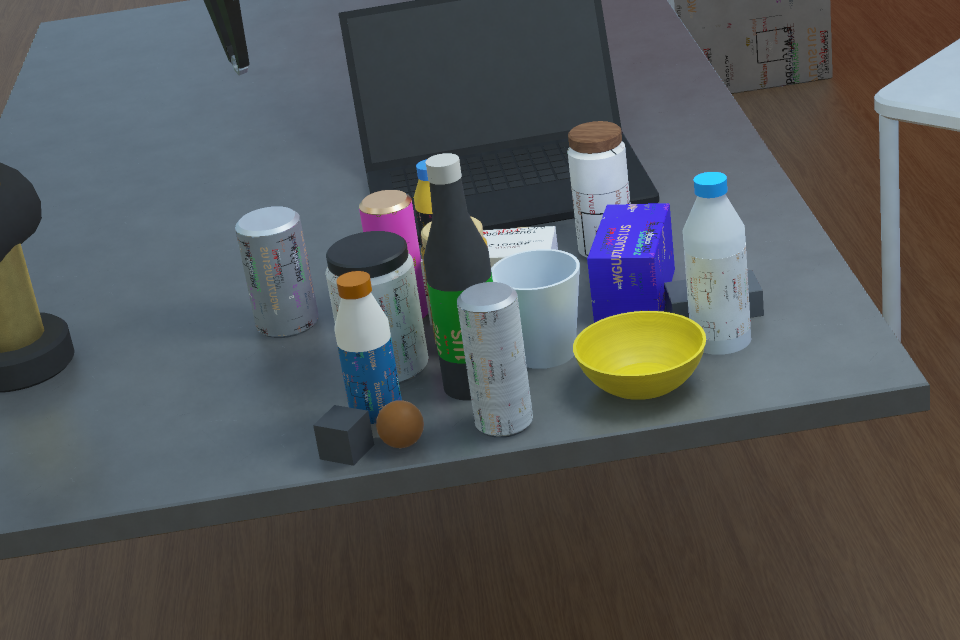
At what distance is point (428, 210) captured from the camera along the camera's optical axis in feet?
5.987

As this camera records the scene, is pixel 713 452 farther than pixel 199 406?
Yes

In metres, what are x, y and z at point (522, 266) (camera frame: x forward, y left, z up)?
(1.667, -0.041, 0.052)

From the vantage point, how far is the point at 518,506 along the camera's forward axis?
2.536 meters

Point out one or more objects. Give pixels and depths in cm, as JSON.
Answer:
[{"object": "can", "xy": [495, 359], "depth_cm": 150.1}]

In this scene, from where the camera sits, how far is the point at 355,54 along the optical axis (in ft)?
6.862

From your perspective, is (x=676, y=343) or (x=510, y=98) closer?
(x=676, y=343)

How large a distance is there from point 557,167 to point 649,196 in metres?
0.150

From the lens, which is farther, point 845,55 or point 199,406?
point 845,55

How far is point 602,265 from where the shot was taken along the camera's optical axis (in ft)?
5.477

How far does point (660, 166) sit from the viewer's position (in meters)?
2.037

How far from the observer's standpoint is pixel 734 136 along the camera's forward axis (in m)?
2.089

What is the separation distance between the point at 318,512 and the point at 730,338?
1.116m

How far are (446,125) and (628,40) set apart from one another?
0.454 metres

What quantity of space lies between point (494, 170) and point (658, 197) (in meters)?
0.220

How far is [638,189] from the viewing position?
1.956 meters

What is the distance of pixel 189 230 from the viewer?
80.46 inches

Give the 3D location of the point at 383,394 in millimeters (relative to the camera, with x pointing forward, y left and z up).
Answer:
(1552, 87, -67)
